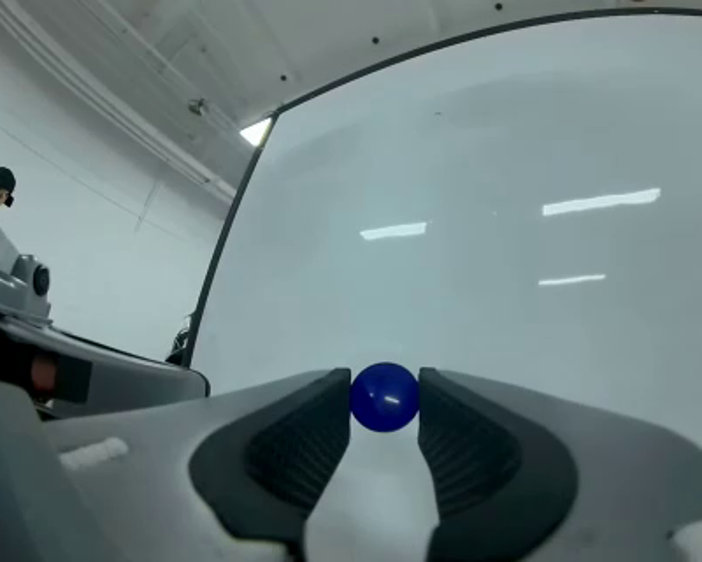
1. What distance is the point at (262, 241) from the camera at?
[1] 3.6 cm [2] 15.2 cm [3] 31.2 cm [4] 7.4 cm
[3] 31.2 cm
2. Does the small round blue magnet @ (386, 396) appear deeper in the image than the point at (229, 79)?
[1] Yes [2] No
[2] No
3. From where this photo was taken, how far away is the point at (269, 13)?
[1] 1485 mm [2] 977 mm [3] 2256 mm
[1] 1485 mm
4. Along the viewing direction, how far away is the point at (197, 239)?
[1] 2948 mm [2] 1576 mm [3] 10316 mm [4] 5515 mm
[1] 2948 mm
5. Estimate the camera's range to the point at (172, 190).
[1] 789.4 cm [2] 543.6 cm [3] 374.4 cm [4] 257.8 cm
[4] 257.8 cm
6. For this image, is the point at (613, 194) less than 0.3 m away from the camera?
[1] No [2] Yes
[2] Yes
